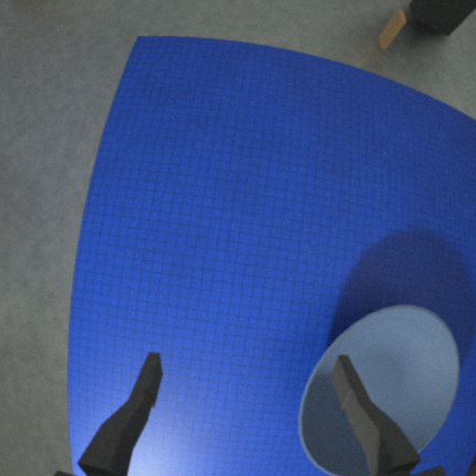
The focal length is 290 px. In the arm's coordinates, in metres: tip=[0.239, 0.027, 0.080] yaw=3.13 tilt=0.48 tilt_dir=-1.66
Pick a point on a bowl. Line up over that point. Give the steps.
Bowl: at (394, 378)
Going straight down, the gripper lands at: (233, 318)
Error right in the picture ≈ 0.182 m
Error up in the picture ≈ -0.072 m
Picture right, in the arm's axes = (cos(yaw), sin(yaw)) = (cos(3.13), sin(3.13)) = (-1.000, 0.012)
Picture up, in the arm's axes = (-sin(yaw), cos(yaw)) = (-0.012, -1.000)
Move = error right * picture right + error up * picture up = 0.182 * (-1.000, 0.012) + (-0.072) * (-0.012, -1.000) = (-0.181, 0.074) m
New position = tip + move = (0.239, 0.027) + (-0.181, 0.074) = (0.058, 0.101) m
Length of the move = sqrt((-0.181)^2 + 0.074^2) = 0.196 m
Already lined up (within 0.02 m)? 0.196 >= 0.02, so no
